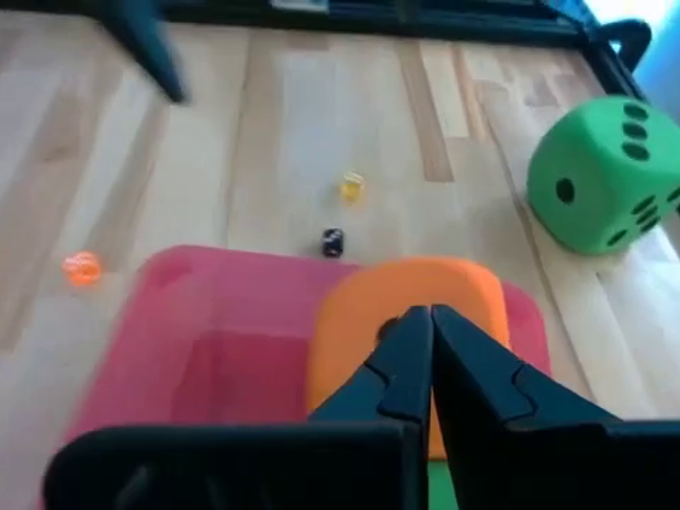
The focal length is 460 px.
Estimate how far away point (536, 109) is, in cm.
42.8
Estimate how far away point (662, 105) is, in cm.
203.8
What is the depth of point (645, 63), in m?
2.23
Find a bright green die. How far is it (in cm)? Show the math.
Position in the image: (615, 157)
Edges: (550, 231), (666, 115)
Size in the image = sqrt((666 - 550)^2 + (231 - 115)^2) = 164 px
True size: about 10.7 cm
Depth = focal length * true size / size in the image = 460 * 10.7 / 164 = 30.0 cm
